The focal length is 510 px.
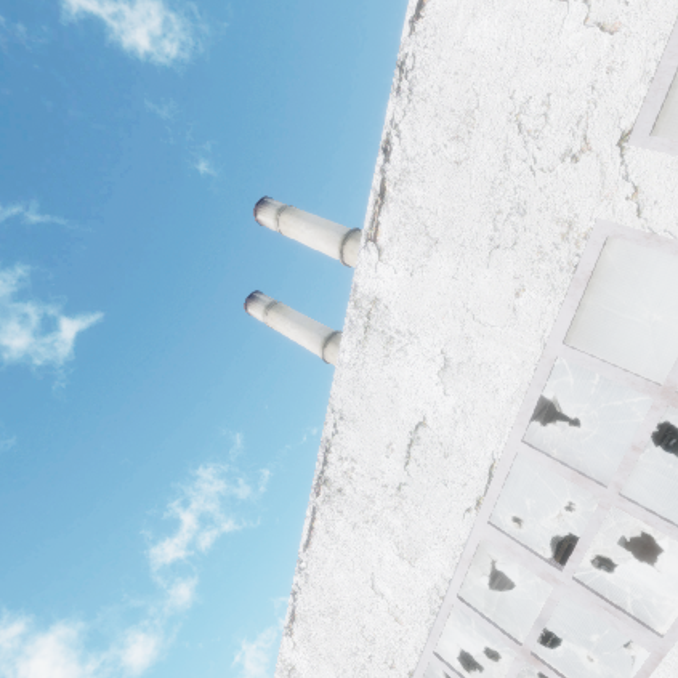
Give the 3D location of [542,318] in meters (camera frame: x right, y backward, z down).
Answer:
(2.24, -5.47, -0.21)

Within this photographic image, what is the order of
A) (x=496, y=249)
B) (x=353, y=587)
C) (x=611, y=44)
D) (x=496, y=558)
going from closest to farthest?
1. (x=611, y=44)
2. (x=496, y=249)
3. (x=353, y=587)
4. (x=496, y=558)

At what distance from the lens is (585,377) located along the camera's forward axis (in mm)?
17254

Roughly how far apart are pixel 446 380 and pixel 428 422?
67 centimetres

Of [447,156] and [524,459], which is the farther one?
[524,459]

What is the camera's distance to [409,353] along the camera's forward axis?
675cm

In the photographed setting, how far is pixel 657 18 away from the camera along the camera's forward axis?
14.6ft

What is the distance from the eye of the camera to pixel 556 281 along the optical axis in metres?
5.31

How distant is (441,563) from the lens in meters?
6.95

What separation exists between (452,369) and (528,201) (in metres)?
2.12

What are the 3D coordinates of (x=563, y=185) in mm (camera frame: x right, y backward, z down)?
(2265, -5142, -1506)

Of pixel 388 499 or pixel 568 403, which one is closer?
pixel 388 499

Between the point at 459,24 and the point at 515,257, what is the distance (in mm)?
2465

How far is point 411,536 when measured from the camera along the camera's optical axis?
7.26 meters

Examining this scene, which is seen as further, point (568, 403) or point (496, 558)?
point (496, 558)

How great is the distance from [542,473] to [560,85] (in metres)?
16.9

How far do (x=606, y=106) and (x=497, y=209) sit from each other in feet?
4.38

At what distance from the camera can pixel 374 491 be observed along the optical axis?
7.62 m

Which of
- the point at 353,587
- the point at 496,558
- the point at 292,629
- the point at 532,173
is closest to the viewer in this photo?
the point at 532,173

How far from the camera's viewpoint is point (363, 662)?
8.51m

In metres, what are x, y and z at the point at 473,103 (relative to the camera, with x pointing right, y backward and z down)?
(1.47, -5.66, -2.47)

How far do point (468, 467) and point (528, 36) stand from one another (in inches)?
187

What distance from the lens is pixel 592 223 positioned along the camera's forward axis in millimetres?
4999
